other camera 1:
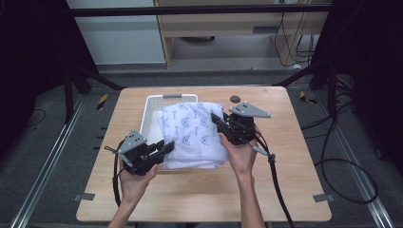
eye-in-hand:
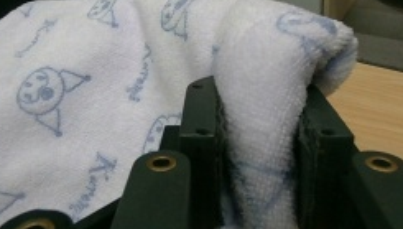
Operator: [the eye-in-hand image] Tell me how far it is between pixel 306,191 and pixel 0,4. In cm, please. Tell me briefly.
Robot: It comes to 115.8 centimeters.
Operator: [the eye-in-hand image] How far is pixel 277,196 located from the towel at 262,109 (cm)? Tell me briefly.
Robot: About 2.1 centimeters, straight-line.
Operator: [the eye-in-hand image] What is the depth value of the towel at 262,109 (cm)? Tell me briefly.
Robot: Somewhere near 8.7 centimeters.
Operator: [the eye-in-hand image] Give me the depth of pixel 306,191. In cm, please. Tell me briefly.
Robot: Close to 8.1 centimeters.
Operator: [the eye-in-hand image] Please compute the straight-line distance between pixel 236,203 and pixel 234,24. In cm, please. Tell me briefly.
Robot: They're about 5.2 centimeters apart.
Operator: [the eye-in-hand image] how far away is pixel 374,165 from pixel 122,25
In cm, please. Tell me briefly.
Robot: Estimated: 12.2 centimeters.
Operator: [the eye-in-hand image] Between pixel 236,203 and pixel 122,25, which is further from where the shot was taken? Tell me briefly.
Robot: pixel 122,25
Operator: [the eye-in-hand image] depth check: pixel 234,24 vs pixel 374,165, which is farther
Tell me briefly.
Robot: Pixel 234,24 is farther.
